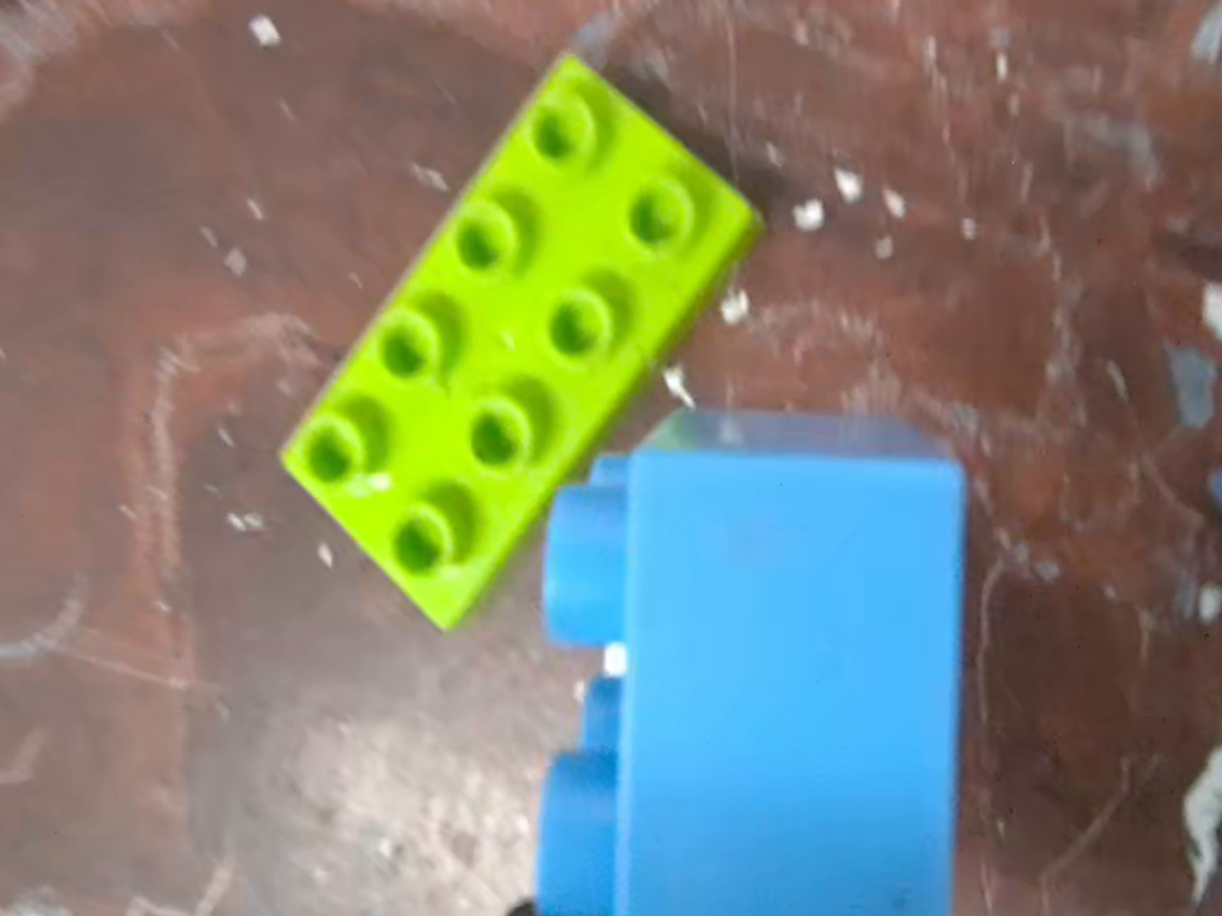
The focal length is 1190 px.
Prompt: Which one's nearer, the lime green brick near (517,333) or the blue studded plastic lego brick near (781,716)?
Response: The blue studded plastic lego brick, by the look of it.

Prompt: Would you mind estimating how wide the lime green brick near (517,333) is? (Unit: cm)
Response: Maybe 3.3 centimetres.

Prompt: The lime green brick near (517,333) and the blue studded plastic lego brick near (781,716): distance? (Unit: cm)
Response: My estimate is 9.0 centimetres.

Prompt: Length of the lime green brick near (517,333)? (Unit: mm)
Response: Maybe 63 millimetres.

